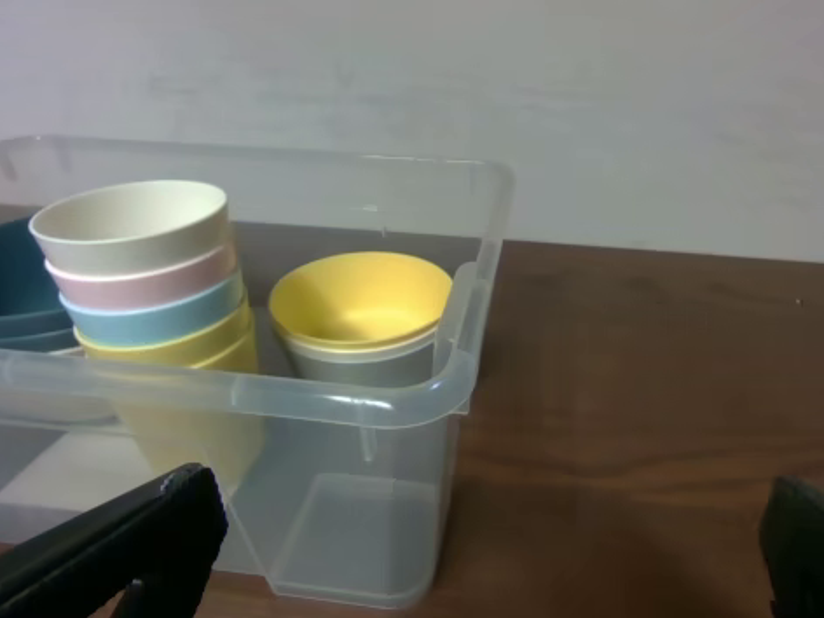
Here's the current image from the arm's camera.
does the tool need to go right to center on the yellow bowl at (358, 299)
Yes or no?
no
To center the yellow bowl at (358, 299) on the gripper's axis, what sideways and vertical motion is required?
left 9.1cm, down 8.7cm
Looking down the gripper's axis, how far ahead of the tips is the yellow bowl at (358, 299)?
about 29.6cm
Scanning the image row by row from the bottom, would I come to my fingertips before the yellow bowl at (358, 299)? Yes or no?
yes
